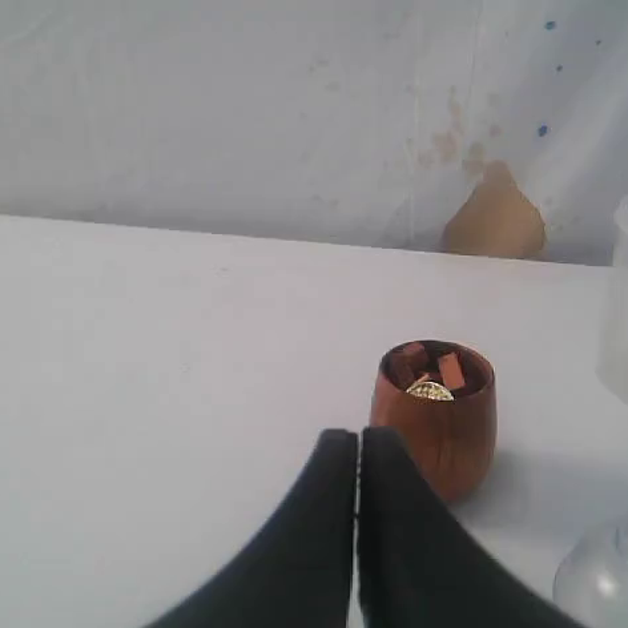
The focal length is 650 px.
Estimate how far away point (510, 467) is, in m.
0.419
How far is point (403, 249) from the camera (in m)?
0.814
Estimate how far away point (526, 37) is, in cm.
69.1
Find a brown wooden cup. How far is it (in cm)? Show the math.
Pixel: (449, 435)
Edges: (372, 412), (495, 427)
Span in pixels = √((495 - 372)² + (427 - 412)²) = 124 px
Physical span ≈ 7.0 cm
Distance from the camera = focal length × physical span / span in pixels = 650 × 7.0 / 124 = 36.7 cm
